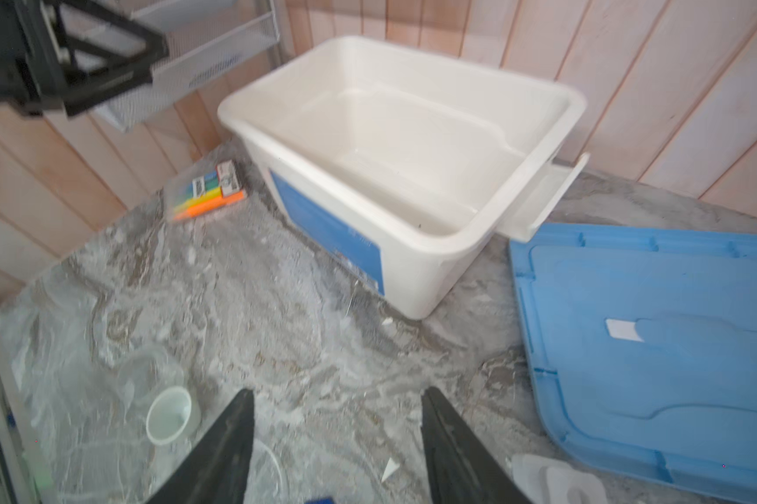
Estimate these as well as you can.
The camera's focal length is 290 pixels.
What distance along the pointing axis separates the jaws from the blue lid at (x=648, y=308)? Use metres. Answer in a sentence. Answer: The blue lid at (x=648, y=308) lies ahead of the gripper tips, along the gripper axis, by 0.180 m.
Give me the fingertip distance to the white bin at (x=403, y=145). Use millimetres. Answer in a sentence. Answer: The distance from the fingertips to the white bin at (x=403, y=145) is 417 mm.
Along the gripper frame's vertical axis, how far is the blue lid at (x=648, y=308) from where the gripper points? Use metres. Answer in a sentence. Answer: The up/down offset of the blue lid at (x=648, y=308) from the tool axis, in the gripper frame, is 0.117 m down.
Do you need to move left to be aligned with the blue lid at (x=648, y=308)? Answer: No.
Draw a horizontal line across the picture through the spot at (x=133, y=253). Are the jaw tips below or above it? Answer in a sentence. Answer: In the picture, the jaw tips are below the spot at (x=133, y=253).
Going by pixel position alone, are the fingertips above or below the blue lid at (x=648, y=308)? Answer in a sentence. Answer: The fingertips appear below the blue lid at (x=648, y=308) in the picture.
